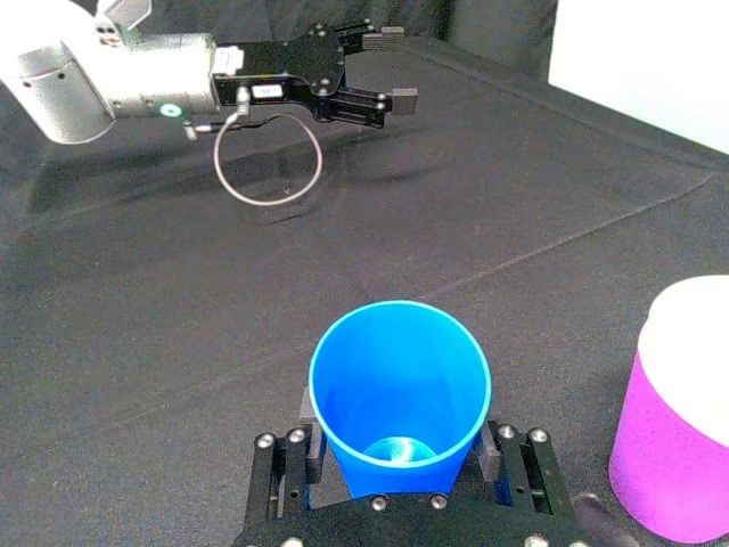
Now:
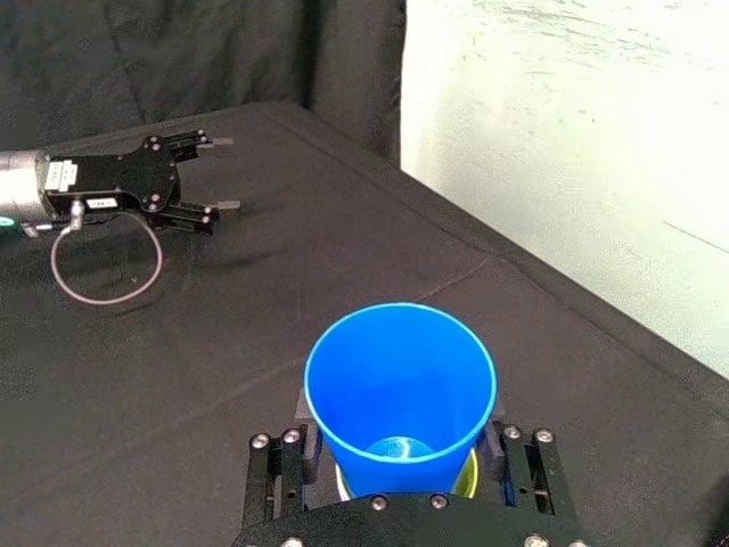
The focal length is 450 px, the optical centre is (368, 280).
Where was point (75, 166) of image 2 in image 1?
[241, 52]
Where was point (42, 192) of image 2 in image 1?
[210, 76]
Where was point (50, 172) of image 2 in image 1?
[217, 58]
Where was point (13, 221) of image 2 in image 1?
[180, 111]
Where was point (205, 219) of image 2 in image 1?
[380, 106]
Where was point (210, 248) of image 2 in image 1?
[363, 165]
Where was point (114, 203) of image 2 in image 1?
[279, 91]
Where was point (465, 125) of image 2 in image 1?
[630, 56]
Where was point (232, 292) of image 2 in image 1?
[393, 205]
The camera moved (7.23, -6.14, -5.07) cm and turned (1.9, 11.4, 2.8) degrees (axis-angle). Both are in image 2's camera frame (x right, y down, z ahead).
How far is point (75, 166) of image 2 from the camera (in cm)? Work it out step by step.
Match in image 1: (241, 52)
Lens distortion: small
Corrected for the turn = (241, 52) rotated by (-1.9, -11.4, -2.8) degrees = (128, 62)
Shift in y = 62 - 166 = -104 px
Pixels from centre = 62 - 280 = -218 px
Depth = (focal length × move down - pixels from centre × move ahead) / shift = (450 × (-6.14) - (-218) × (-5.07)) / (-104) = (-2763 - 1105.26) / (-104) = -3868.26 / (-104) = 37.2 cm
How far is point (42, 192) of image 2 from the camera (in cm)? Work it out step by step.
Match in image 1: (210, 76)
Lens distortion: small
Corrected for the turn = (210, 76) rotated by (-1.9, -11.4, -2.8) degrees = (93, 85)
Shift in y = 85 - 192 = -107 px
Pixels from centre = 85 - 280 = -195 px
Depth = (focal length × move down - pixels from centre × move ahead) / shift = (450 × (-6.14) - (-195) × (-5.07)) / (-107) = (-2763 - 988.65) / (-107) = -3751.65 / (-107) = 35.1 cm
